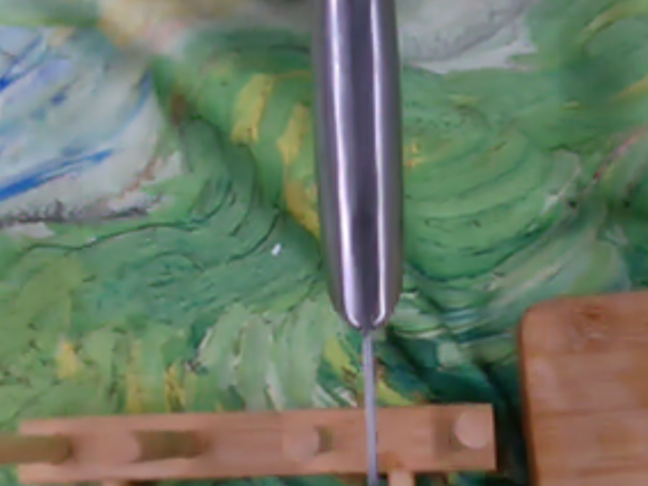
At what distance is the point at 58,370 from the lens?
36.6 cm

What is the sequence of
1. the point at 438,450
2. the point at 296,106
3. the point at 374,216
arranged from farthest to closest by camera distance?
the point at 296,106 > the point at 438,450 > the point at 374,216

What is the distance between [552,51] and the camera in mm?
370

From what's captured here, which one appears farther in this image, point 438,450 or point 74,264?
point 74,264

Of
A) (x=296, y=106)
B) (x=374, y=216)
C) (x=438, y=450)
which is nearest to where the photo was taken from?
(x=374, y=216)

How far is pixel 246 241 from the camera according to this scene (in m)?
0.369

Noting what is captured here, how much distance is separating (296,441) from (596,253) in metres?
0.124

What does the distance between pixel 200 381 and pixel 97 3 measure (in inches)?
5.38

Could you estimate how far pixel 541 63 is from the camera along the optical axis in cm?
37.0

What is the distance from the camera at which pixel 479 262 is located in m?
0.361

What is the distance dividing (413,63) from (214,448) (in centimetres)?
15.4

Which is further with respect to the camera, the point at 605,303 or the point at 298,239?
the point at 298,239

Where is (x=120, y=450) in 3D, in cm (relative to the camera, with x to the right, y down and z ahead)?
(-6.6, 6.7, 33.7)

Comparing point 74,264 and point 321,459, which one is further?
point 74,264

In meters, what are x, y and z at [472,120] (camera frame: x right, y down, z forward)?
(0.054, -0.044, 0.370)

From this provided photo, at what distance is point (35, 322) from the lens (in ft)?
1.213

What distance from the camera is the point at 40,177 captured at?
14.89 inches

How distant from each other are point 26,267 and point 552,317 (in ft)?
0.608

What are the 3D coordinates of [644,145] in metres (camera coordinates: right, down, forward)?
(0.114, -0.035, 0.362)

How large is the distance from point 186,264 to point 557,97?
14.5cm

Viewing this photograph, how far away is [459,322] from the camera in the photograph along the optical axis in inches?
14.18

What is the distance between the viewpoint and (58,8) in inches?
14.93
